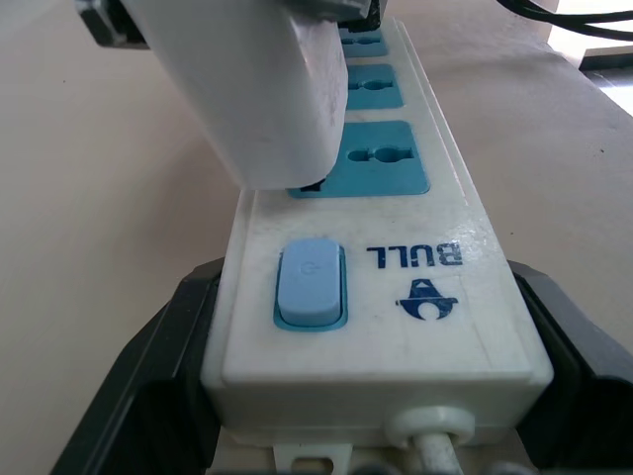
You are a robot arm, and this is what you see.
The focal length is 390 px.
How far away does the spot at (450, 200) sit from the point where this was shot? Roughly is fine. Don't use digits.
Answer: eight centimetres
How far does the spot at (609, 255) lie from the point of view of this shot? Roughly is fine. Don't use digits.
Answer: eleven centimetres
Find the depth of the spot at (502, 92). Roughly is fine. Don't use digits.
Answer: eighteen centimetres
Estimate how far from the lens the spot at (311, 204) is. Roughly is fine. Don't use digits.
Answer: eight centimetres
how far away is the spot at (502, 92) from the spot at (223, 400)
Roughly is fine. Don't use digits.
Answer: nineteen centimetres
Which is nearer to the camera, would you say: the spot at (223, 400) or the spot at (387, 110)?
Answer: the spot at (223, 400)
